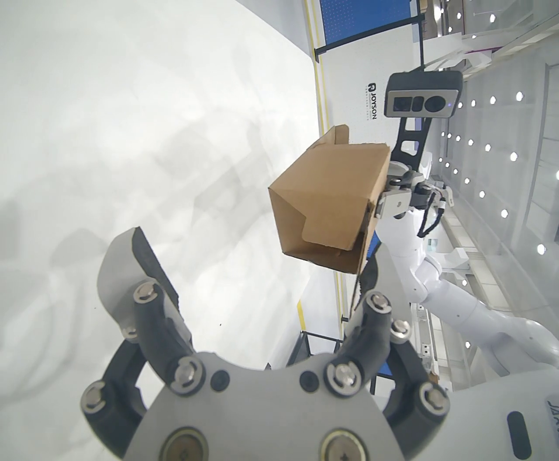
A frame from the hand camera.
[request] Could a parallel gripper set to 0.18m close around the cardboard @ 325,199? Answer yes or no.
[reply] Yes
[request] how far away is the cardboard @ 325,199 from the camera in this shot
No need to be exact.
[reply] 16cm from the camera.
